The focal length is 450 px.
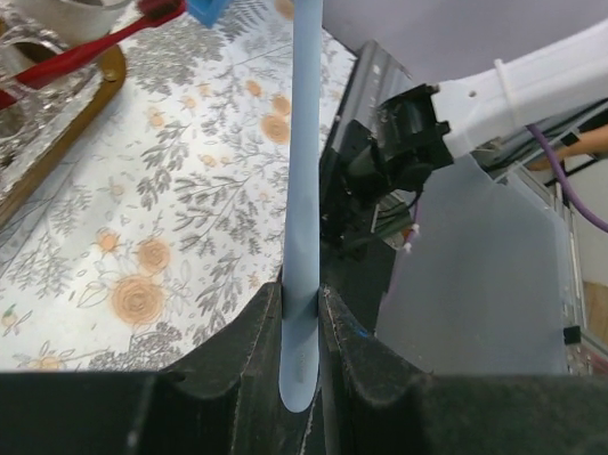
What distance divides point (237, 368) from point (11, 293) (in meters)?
0.304

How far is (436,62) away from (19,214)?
2.103ft

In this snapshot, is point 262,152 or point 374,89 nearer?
point 262,152

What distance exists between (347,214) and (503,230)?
14.04 inches

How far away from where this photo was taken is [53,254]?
0.336 metres

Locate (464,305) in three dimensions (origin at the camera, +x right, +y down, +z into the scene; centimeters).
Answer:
(21.9, 10.6, 60.6)

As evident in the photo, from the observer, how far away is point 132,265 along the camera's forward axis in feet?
1.206

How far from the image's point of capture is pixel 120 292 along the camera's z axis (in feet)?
1.159

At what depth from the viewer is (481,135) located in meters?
0.431

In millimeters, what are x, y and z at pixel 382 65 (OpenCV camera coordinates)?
(125, -257, 717)

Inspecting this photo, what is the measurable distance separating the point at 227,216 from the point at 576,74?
13.16 inches

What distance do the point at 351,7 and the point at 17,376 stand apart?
74.3cm

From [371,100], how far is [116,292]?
18.20 inches

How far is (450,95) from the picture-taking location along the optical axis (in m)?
0.436

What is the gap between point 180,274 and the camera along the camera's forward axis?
389 mm

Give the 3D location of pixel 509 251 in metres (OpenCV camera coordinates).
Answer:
(0.336, 0.039, 0.728)

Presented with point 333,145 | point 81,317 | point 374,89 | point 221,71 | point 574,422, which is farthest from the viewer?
point 374,89

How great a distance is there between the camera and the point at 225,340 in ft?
0.305

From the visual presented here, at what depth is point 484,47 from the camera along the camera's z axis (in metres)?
0.697

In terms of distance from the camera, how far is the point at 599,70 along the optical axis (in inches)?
14.65

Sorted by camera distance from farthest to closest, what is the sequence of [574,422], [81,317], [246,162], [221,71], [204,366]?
[221,71]
[246,162]
[81,317]
[204,366]
[574,422]

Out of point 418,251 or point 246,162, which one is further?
point 418,251

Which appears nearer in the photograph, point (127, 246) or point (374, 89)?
point (127, 246)
